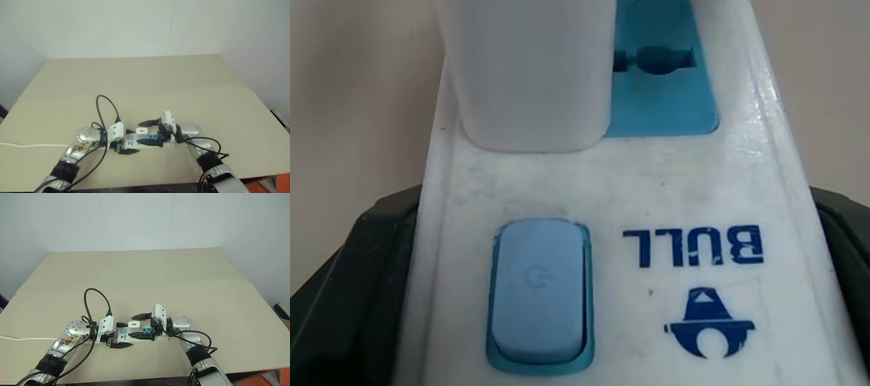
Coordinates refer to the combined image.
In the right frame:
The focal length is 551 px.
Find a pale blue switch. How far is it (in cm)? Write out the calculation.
Position in the image: (541, 294)
Opposite edges: (540, 218), (540, 374)
Size in pixels = 374 - 218 = 156 px
Real size ≈ 1.9 cm
Depth = focal length · real size / size in pixels = 551 · 1.9 / 156 = 6.7 cm
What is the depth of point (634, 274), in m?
0.071
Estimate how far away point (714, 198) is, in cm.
7.6
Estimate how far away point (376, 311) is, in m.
0.065
